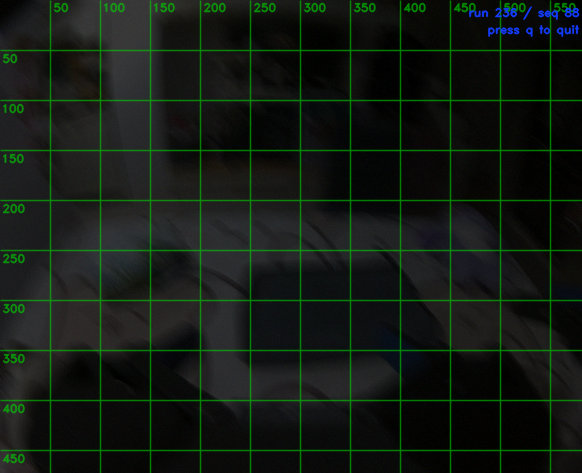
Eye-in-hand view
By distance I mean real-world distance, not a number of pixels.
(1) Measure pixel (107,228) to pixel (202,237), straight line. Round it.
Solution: ~27 cm
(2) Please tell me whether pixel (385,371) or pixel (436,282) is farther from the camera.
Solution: Pixel (436,282)
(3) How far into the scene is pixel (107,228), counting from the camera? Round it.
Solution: ~55 cm
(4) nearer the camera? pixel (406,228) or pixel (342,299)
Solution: Pixel (342,299)
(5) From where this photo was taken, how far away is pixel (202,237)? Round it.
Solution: ~54 cm
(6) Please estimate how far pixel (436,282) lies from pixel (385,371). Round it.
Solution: ~24 cm
